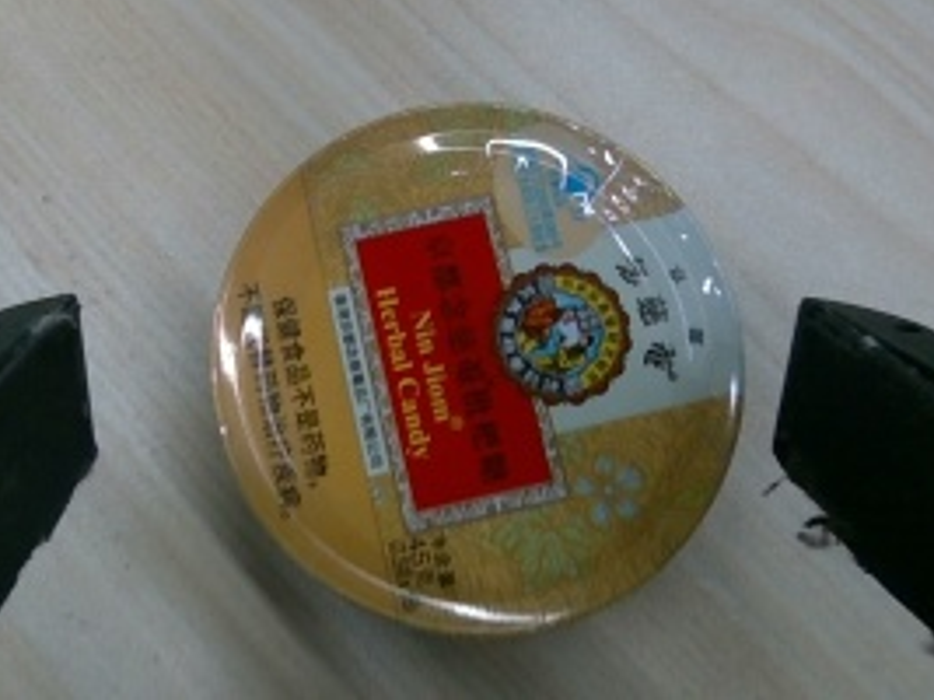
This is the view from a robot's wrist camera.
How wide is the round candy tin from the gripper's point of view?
About 68 mm.
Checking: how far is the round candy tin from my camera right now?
About 99 mm.
